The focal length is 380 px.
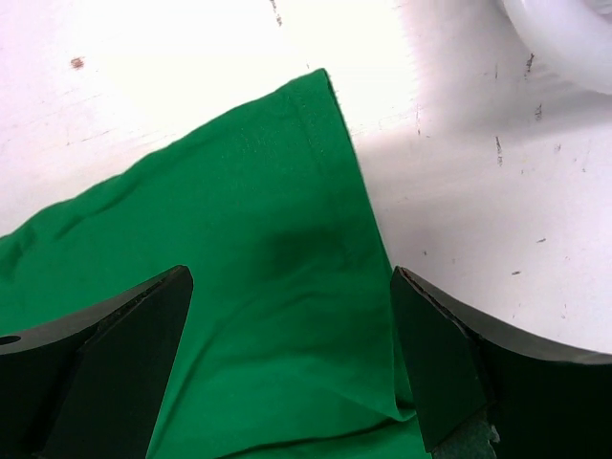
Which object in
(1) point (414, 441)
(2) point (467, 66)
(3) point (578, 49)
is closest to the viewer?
(3) point (578, 49)

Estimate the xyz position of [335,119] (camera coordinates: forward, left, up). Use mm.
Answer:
(194, -15, 60)

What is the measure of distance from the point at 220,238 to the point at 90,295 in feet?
0.324

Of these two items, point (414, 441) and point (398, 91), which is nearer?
point (398, 91)

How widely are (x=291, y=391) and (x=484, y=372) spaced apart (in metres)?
0.189

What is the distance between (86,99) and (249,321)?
0.157 metres

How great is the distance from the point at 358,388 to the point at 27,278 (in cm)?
22.6

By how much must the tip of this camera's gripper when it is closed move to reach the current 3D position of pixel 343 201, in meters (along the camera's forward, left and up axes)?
(0.056, -0.027, 0.035)

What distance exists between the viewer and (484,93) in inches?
7.23

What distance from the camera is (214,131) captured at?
0.202 metres

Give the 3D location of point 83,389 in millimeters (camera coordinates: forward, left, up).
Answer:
(79, 47, -33)

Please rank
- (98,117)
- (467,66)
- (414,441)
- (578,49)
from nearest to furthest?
(578,49) → (467,66) → (98,117) → (414,441)

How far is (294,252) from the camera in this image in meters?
0.217

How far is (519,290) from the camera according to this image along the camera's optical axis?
0.687ft

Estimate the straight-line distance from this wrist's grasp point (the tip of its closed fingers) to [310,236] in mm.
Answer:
67

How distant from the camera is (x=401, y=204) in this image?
0.203m

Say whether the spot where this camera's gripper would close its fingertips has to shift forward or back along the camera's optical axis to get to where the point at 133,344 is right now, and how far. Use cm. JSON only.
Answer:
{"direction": "back", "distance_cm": 4.8}

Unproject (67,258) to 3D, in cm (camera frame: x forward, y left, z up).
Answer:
(23.4, 15.1, -1.5)

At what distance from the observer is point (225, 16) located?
0.611 feet

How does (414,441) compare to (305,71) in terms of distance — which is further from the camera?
(414,441)

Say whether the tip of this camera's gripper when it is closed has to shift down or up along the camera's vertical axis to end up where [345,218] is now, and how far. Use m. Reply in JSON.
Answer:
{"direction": "up", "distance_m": 0.026}

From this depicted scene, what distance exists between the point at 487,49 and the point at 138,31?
17.6 cm

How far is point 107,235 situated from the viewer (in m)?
0.227

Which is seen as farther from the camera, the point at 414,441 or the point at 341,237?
the point at 414,441

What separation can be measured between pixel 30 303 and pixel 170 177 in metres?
0.136

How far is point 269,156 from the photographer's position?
203 millimetres

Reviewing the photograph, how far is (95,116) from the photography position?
207 mm
